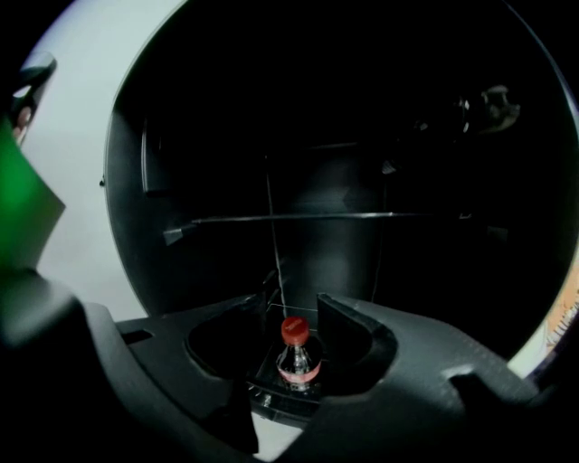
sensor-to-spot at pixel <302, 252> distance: 12.5 inches
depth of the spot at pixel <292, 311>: 14.8 inches
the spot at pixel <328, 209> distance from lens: 10.6 inches
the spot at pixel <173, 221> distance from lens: 4.9 inches
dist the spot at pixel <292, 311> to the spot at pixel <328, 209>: 12.4 inches
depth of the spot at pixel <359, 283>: 11.5 inches
